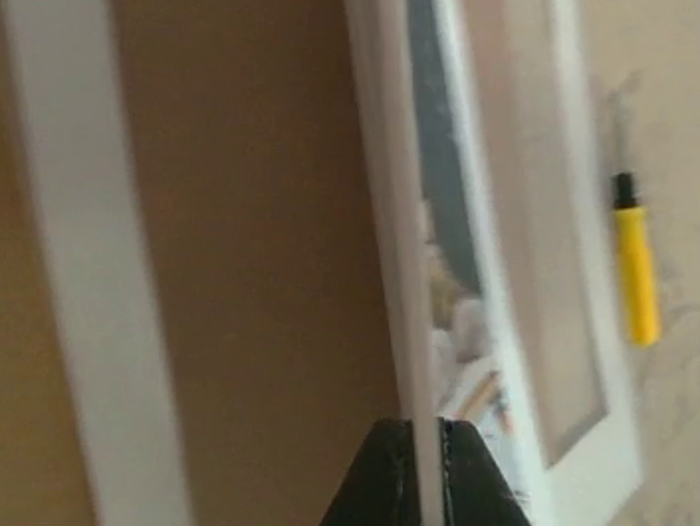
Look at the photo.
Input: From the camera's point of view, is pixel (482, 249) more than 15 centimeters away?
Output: yes
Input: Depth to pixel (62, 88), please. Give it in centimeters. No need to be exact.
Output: Depth: 19 centimeters.
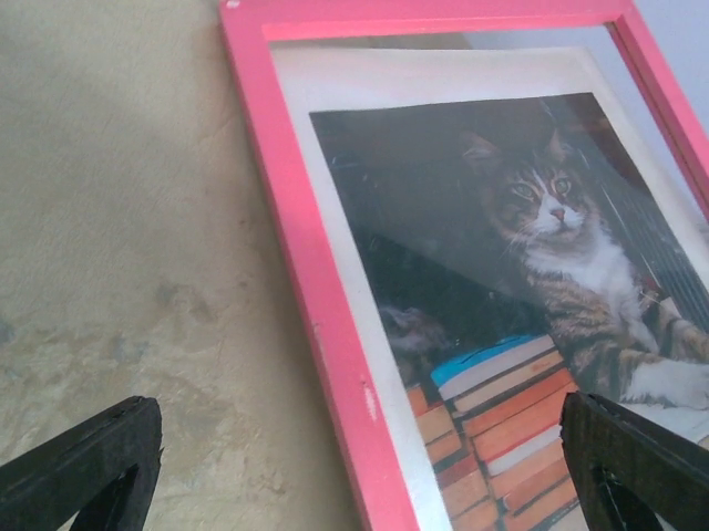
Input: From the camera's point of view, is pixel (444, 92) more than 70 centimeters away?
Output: no
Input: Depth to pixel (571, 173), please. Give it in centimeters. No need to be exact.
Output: Depth: 34 centimeters.
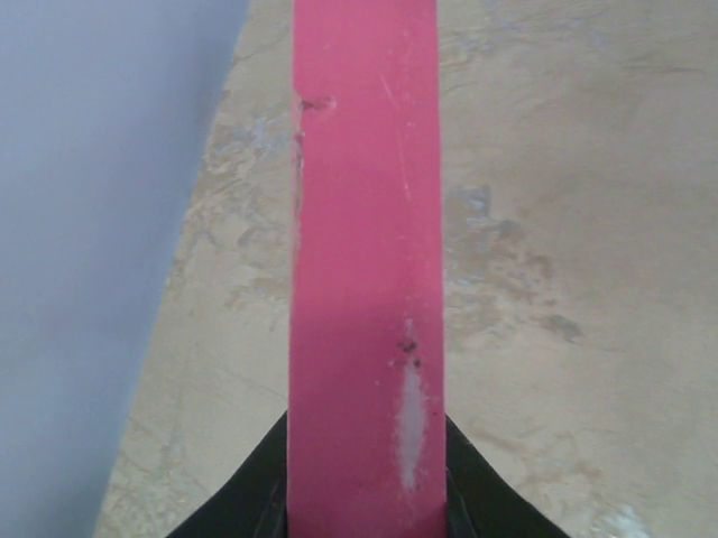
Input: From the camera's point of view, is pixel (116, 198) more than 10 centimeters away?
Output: yes
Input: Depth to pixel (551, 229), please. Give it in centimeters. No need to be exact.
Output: Depth: 22 centimeters.
